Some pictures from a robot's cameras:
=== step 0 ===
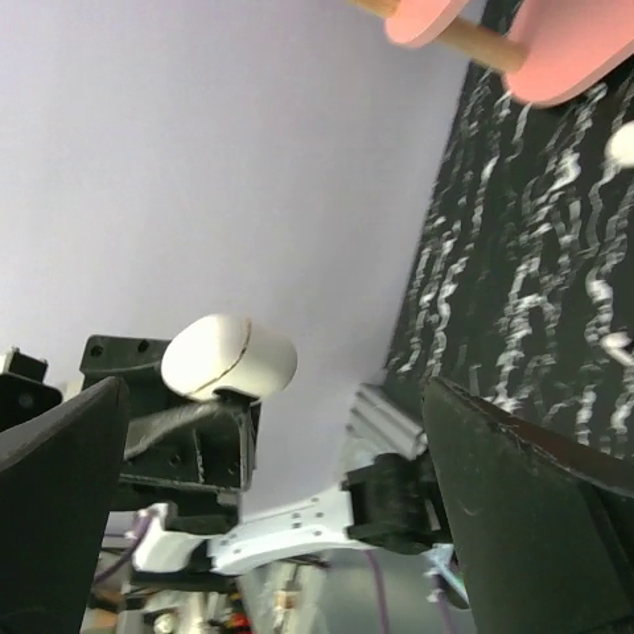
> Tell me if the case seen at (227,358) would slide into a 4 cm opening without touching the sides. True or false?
true
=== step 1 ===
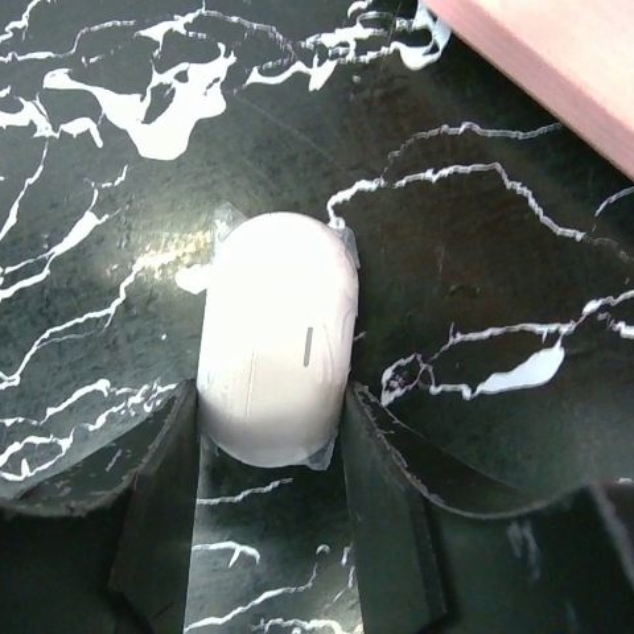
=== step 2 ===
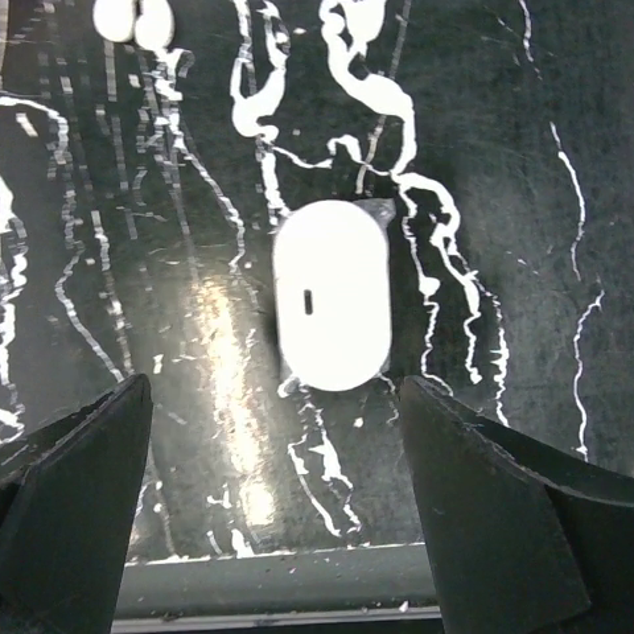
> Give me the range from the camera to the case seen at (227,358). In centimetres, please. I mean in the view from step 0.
18.4 cm
